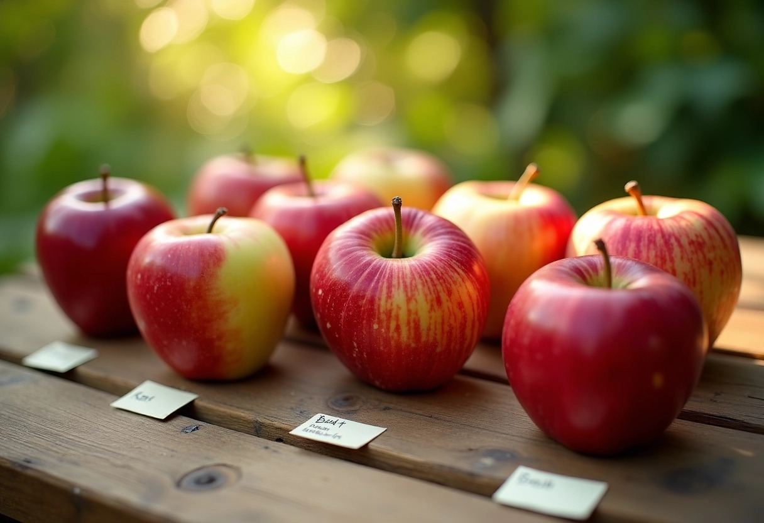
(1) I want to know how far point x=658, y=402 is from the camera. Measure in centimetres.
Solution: 38.6 centimetres
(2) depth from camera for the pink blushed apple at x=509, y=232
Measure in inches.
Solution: 19.6 inches
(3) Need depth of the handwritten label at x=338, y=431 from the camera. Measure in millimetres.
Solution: 424 millimetres
